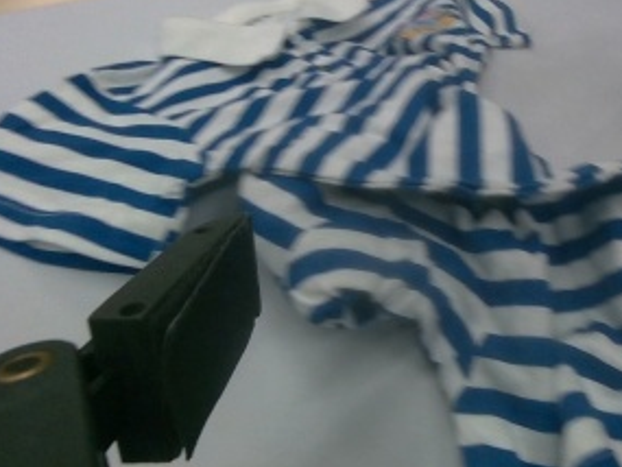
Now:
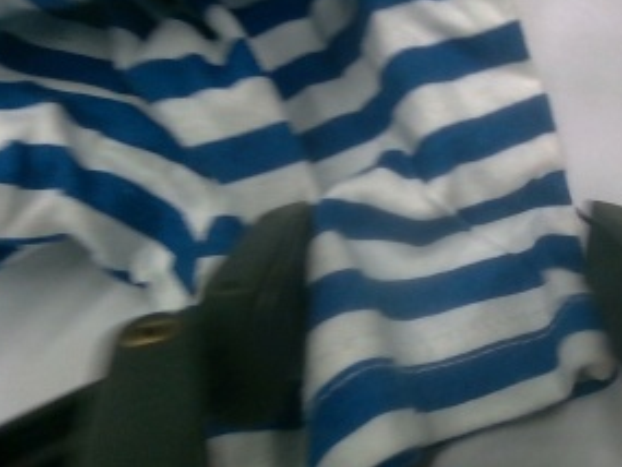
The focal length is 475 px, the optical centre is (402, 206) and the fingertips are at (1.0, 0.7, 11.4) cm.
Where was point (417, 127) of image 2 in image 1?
out of view
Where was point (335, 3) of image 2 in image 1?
[573, 222]
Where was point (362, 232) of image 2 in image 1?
[584, 371]
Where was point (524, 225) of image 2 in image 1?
out of view
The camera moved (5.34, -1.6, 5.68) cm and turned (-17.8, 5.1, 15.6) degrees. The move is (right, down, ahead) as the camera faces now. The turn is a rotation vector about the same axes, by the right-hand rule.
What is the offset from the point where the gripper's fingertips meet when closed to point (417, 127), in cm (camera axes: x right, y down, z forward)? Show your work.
Match in image 1: out of view, so can't triangulate
Depth ≈ 10.7 cm
Right of the camera = (x − centre x) × depth / focal length = (417 − 402) × 10.7 / 475 = 0.3 cm
Down from the camera = (y − centre y) × depth / focal length = (127 − 206) × 10.7 / 475 = -1.8 cm
From the fingertips = (right, down, depth) − fingertips = (0.3, -1.8, 10.7) − (1.0, 0.7, 11.4) = (-0.7, -2.5, -0.7) cm
If I closed now, would that point be between the fingertips? no
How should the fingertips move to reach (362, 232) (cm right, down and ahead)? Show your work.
Match in image 1: (584, 371)
Lens distortion: small
With the camera's turn undone = (584, 371) rotated by (17.8, -5.1, -15.6) degrees = (546, 172)
Disparity in x = 546 − 362 = 184 px
Pixels from centre = 546 − 402 = 144 px
Depth = (focal length × move right − pixels from centre × move ahead) / disparity = (475 × 5.34 − 144 × 5.68) / 184 = (2536.5 − 817.92) / 184 = 1718.58 / 184 = 9.3 cm
Right of the camera = (x − centre x) × depth / focal length = (362 − 402) × 9.3 / 475 = -0.8 cm
Down from the camera = (y − centre y) × depth / focal length = (232 − 206) × 9.3 / 475 = 0.5 cm
From the fingertips = (right, down, depth) − fingertips = (-0.8, 0.5, 9.3) − (1.0, 0.7, 11.4) = (-1.8, -0.2, -2.1) cm
If I closed now, would that point be between the fingertips? yes
